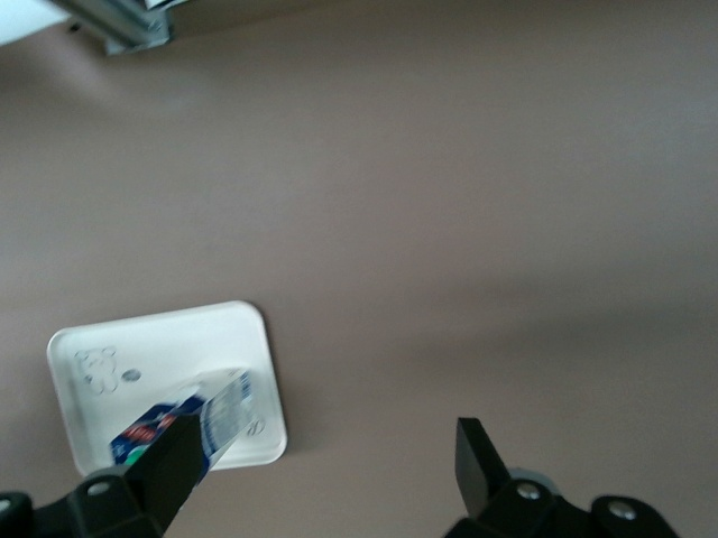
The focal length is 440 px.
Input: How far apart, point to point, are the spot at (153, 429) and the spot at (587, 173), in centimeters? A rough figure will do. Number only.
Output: 54
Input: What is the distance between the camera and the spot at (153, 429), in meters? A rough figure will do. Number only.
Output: 0.41
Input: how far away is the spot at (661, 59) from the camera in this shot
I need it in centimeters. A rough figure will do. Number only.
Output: 48
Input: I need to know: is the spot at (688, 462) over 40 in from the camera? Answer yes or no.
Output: no
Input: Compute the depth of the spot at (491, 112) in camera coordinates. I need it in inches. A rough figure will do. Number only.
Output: 20
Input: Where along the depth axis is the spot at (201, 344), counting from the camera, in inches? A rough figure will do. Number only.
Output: 23
